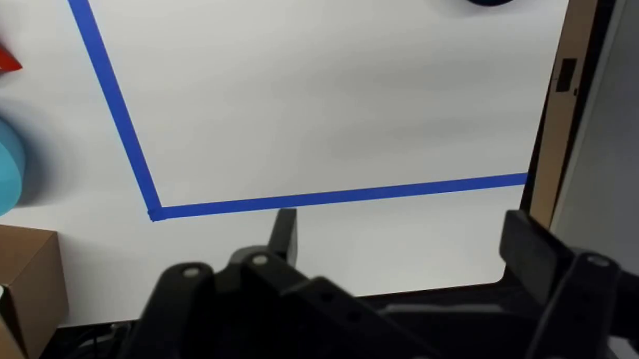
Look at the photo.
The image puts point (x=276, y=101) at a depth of 21.5in.
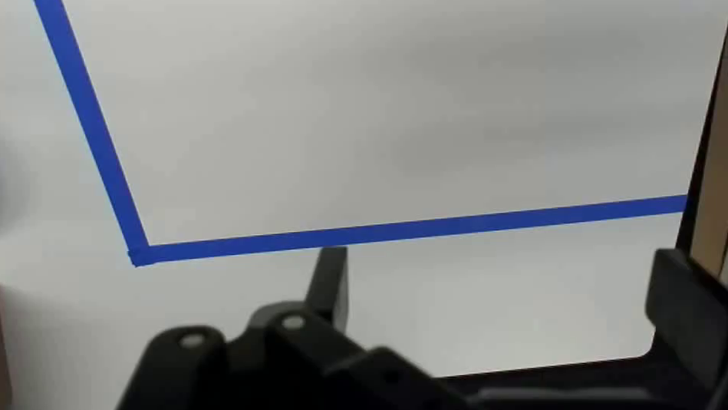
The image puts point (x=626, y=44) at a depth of 20.9in.
